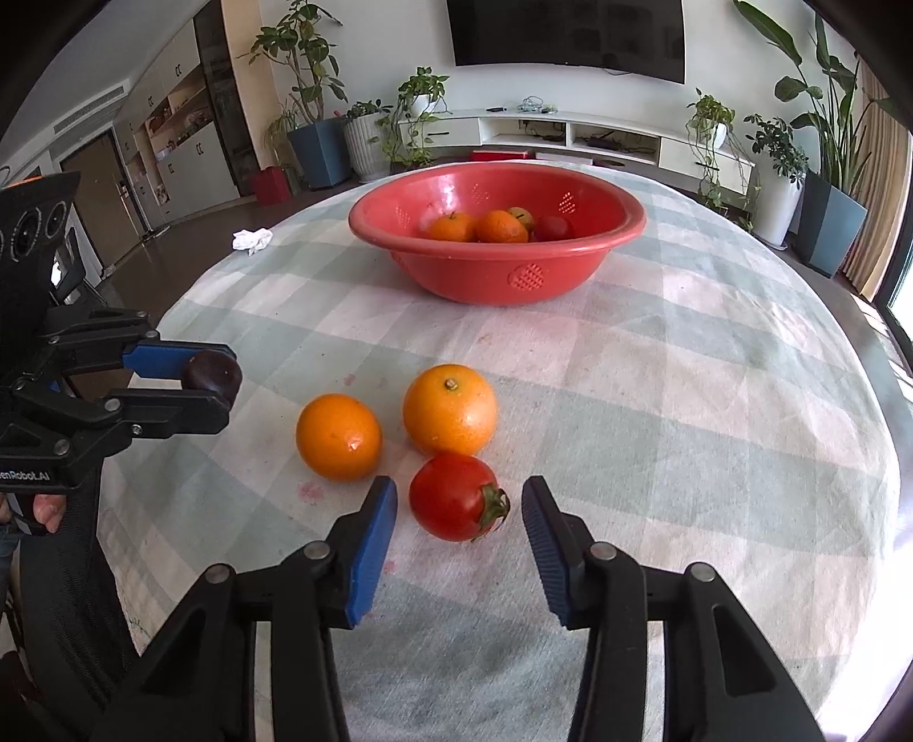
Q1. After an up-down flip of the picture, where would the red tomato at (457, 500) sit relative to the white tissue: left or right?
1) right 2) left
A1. 1) right

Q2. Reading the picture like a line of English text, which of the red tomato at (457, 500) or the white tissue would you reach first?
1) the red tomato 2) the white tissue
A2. 2) the white tissue

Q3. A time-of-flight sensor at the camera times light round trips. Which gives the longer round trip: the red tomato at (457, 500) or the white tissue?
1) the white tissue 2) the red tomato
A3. 1) the white tissue

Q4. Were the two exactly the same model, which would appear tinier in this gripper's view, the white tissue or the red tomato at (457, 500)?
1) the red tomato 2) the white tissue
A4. 2) the white tissue

